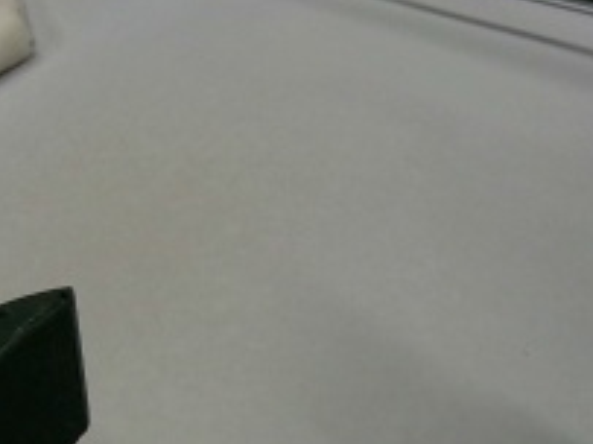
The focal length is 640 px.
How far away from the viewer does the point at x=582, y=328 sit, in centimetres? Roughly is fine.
Estimated at 15 centimetres.

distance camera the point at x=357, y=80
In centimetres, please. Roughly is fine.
Roughly 23 centimetres from the viewpoint.

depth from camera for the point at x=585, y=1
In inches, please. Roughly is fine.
Around 9 inches.

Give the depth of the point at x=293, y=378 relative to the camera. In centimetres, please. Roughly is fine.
The camera is 16 centimetres from the point at x=293, y=378.

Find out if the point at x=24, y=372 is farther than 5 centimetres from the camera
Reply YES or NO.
YES

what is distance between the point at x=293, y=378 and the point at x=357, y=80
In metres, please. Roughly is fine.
Roughly 0.12 metres in a straight line.

